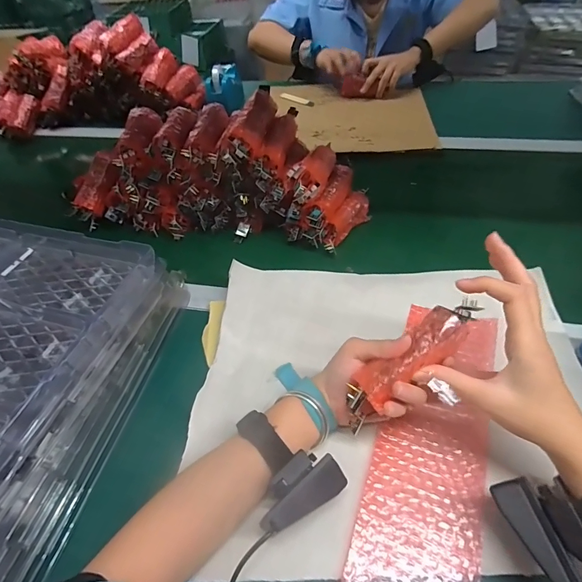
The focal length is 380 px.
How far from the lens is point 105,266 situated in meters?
0.439

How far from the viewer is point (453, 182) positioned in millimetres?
649

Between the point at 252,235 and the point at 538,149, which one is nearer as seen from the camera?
the point at 252,235

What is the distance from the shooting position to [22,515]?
11.70 inches

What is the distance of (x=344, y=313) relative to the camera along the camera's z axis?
46.6 centimetres

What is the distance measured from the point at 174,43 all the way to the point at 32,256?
2.260 m

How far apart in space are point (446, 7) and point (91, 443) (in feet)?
3.808

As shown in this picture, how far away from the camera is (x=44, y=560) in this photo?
307 mm

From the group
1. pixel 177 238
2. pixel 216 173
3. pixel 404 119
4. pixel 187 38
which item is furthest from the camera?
pixel 187 38

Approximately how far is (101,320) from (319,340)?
23.2 centimetres

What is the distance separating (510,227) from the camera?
57.2 centimetres

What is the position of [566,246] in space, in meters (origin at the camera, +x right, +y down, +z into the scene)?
(0.375, -0.061, 0.519)

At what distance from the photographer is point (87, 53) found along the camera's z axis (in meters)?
0.833

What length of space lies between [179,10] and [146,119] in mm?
2265

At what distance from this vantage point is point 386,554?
29.4 cm

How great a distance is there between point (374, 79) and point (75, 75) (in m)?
0.676

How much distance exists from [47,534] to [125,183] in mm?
442

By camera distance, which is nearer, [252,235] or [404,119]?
[252,235]

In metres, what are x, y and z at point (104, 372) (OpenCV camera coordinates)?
(-0.182, 0.080, 0.372)

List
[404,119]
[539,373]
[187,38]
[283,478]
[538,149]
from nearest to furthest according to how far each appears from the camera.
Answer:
1. [539,373]
2. [283,478]
3. [538,149]
4. [404,119]
5. [187,38]

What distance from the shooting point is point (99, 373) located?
36.7 cm

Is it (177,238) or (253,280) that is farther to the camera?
(177,238)

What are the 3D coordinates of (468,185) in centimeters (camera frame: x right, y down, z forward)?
(29.8, -17.6, 63.9)
